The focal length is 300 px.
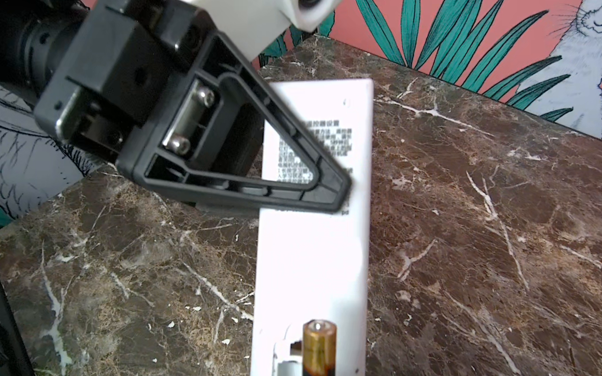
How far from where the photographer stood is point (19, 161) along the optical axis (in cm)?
49.4

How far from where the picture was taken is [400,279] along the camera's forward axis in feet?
1.076

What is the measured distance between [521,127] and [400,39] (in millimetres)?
286

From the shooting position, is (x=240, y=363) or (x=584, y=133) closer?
(x=240, y=363)

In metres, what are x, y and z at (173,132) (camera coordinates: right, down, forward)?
(-0.049, -0.019, 0.122)

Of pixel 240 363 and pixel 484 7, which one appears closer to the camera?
pixel 240 363

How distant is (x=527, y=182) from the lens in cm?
39.2

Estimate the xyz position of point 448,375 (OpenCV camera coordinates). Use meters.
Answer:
(0.142, 0.168, 0.259)

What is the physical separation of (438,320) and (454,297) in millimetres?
32

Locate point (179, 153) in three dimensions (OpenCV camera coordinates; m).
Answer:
(-0.048, -0.012, 0.124)

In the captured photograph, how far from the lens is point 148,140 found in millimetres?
122

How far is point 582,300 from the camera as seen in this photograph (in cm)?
28.6

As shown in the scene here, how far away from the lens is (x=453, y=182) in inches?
16.09

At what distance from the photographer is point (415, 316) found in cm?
29.9

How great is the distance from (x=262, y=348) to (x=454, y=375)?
0.790 feet

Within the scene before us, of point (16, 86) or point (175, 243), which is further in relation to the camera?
point (175, 243)

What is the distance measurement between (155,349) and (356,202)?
307 mm

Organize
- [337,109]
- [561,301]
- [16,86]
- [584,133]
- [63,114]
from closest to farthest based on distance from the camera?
[63,114] < [337,109] < [16,86] < [561,301] < [584,133]

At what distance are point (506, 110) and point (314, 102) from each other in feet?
1.607

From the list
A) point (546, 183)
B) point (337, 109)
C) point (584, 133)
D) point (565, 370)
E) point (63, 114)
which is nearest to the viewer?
point (63, 114)

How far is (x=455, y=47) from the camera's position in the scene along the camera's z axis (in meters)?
0.556

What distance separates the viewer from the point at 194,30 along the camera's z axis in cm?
12.5

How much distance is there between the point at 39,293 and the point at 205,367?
9.90 inches
